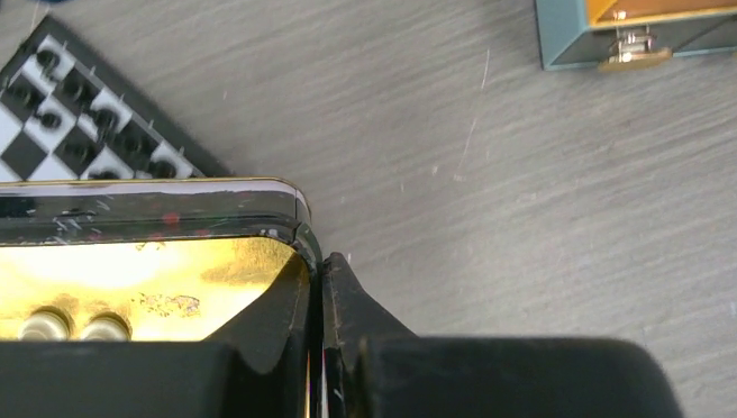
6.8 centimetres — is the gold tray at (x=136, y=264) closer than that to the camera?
No
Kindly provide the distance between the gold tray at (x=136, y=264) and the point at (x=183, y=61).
Approximately 25.2 centimetres
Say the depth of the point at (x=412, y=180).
Approximately 35.2 centimetres
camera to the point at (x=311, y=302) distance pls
Approximately 10.3 centimetres
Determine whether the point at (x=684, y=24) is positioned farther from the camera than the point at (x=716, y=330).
No
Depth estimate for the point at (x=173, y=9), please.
Approximately 36.2 centimetres
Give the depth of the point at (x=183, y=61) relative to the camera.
Approximately 36.0 centimetres
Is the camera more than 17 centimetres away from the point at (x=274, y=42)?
Yes
